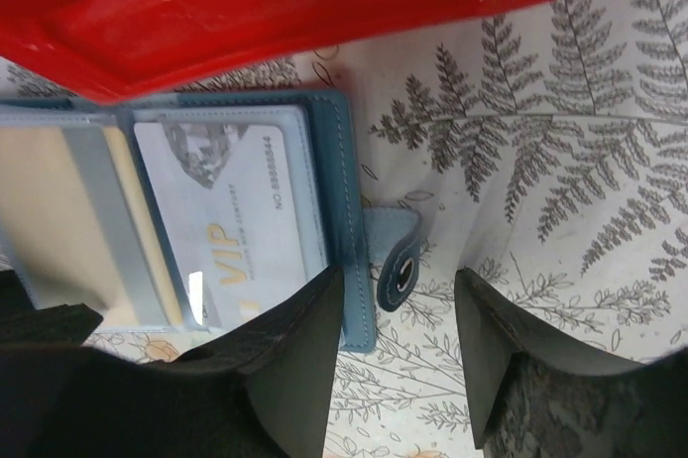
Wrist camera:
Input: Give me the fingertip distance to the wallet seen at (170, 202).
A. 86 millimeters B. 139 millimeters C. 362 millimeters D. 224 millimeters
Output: A
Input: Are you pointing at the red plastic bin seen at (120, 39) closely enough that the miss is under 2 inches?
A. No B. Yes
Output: A
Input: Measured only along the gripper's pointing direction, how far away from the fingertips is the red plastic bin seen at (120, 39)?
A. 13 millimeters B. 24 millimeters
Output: A
